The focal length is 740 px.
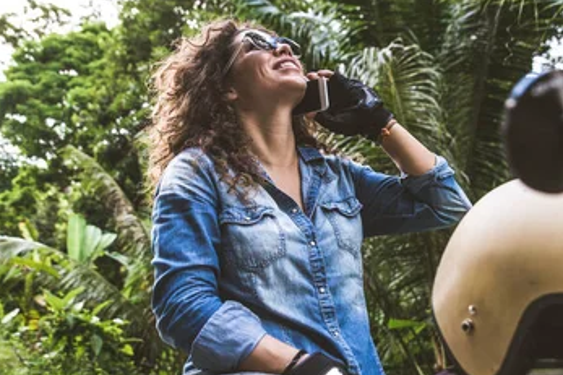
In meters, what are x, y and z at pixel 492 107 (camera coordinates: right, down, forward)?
(1.88, -0.71, 6.46)

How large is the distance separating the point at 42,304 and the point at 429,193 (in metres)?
11.1

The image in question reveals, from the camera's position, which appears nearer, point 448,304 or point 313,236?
point 448,304

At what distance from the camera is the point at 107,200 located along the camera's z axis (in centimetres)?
943

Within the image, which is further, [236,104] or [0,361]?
[0,361]

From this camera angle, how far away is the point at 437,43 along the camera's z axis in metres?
6.81

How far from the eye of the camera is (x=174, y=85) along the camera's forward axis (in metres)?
2.19

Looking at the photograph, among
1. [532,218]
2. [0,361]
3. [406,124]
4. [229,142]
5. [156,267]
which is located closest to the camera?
[532,218]

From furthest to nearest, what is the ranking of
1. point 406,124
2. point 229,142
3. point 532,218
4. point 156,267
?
point 406,124 > point 229,142 > point 156,267 > point 532,218

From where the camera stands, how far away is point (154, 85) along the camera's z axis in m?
2.47

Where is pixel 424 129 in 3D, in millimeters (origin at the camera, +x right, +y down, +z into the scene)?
(1019, -417, 5199)

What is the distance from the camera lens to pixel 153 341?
8.70 m

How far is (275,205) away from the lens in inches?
68.3

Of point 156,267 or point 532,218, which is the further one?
point 156,267

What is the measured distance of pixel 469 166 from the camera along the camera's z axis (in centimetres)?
627

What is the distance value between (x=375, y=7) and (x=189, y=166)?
561 cm

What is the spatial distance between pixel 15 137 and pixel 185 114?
21.0m

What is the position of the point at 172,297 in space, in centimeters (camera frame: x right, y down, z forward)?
(-21, 22, 147)

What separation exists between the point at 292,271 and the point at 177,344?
308mm

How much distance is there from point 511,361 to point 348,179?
1.11m

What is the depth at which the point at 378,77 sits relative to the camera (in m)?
5.33

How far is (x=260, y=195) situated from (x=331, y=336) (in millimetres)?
368

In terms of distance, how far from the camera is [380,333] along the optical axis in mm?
6151
